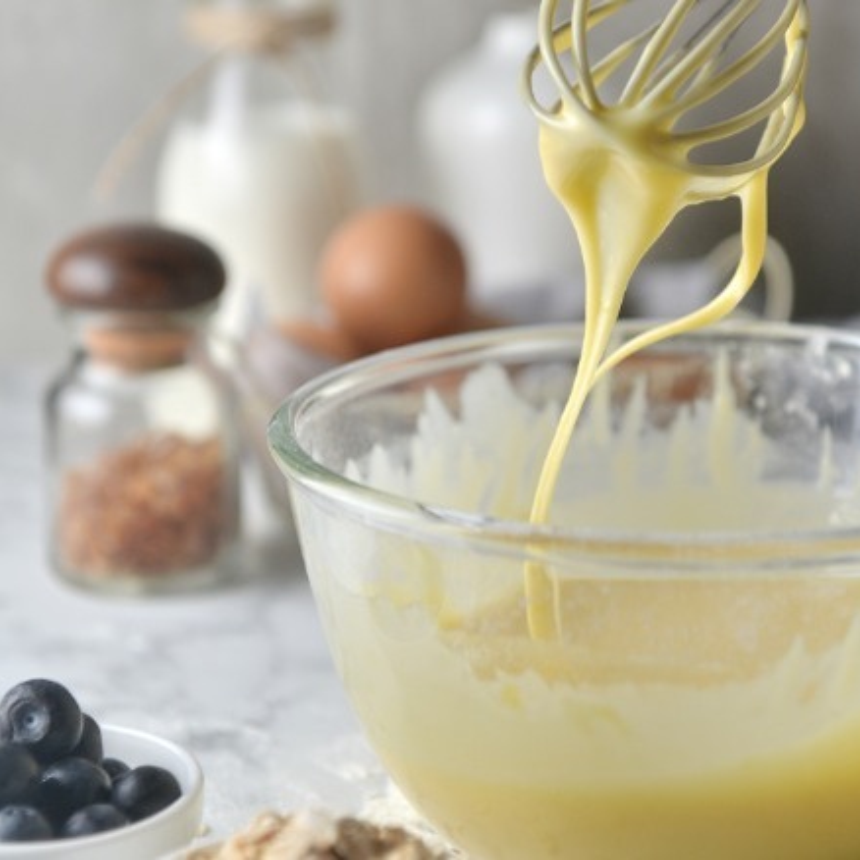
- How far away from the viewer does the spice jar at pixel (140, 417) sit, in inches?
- 33.6 inches
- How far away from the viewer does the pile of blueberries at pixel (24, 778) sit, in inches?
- 25.4 inches
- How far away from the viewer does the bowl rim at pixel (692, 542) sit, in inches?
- 23.9 inches
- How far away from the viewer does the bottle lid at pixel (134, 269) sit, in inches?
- 32.3 inches
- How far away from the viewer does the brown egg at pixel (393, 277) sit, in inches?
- 36.2 inches
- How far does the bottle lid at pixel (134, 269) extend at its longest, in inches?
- 2.0 inches
